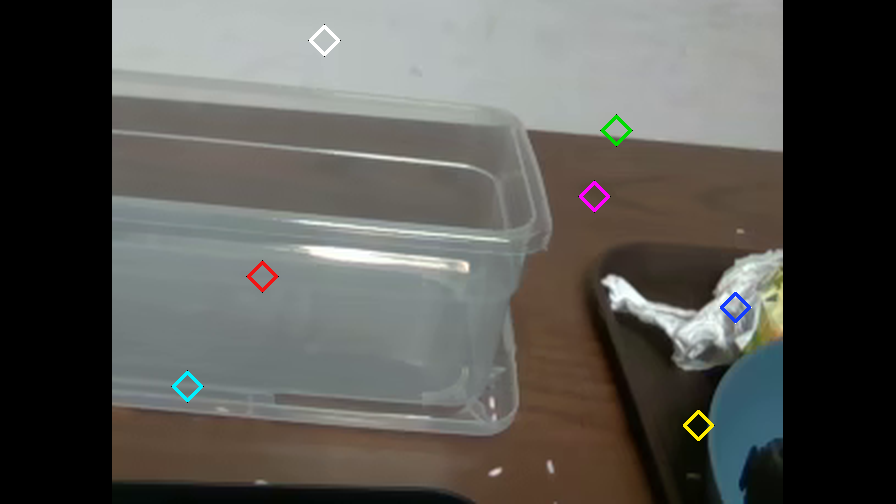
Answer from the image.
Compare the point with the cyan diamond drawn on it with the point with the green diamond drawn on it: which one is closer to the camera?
the point with the cyan diamond drawn on it
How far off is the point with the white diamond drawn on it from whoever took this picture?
approximately 0.558m
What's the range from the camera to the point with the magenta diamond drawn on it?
approximately 0.521m
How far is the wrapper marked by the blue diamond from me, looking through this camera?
approximately 0.352m
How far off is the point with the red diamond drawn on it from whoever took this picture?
approximately 0.286m
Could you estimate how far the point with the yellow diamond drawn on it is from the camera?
approximately 0.332m
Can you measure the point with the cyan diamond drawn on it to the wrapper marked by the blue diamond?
approximately 0.259m
